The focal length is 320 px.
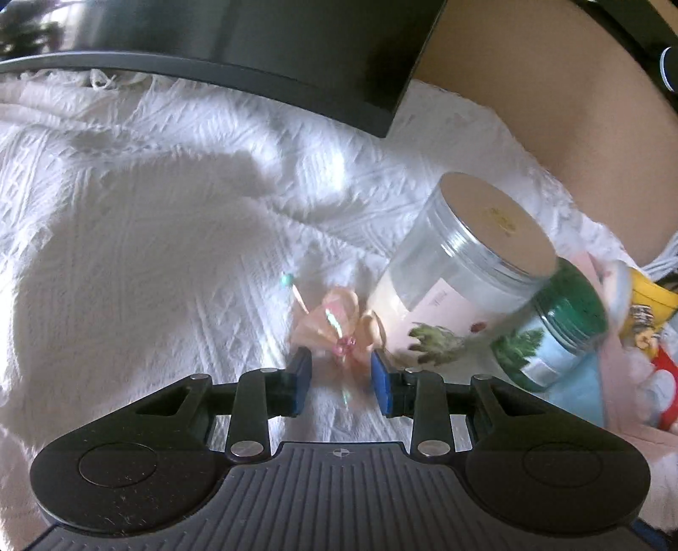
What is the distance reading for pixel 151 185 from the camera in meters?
0.17

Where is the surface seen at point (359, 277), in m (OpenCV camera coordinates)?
(0.013, -0.001, 0.212)

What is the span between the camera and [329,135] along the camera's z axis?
0.24 meters

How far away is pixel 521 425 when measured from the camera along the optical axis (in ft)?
0.20

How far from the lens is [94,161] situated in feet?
0.46

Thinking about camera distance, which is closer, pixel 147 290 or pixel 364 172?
pixel 147 290

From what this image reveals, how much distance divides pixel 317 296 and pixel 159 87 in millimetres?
241

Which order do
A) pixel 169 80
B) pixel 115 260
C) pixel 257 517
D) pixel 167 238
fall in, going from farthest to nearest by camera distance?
1. pixel 169 80
2. pixel 167 238
3. pixel 115 260
4. pixel 257 517

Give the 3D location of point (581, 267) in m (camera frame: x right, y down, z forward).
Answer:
(0.241, -0.012, 0.248)

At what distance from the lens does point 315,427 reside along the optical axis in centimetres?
14.2

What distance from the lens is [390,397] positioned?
10.4cm

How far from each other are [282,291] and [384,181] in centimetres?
12.9

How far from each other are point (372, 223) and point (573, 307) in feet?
0.53

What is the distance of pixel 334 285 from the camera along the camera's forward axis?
0.656 feet

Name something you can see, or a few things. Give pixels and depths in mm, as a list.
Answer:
- white textured cloth [148, 254]: 155 mm
- small pink translucent bow [335, 324]: 170 mm
- flower label [439, 309]: 138 mm
- dark monitor [237, 51]: 160 mm

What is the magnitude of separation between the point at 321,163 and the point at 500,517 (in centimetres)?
24.8

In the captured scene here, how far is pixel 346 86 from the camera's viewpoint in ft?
0.55

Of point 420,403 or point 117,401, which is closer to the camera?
point 420,403
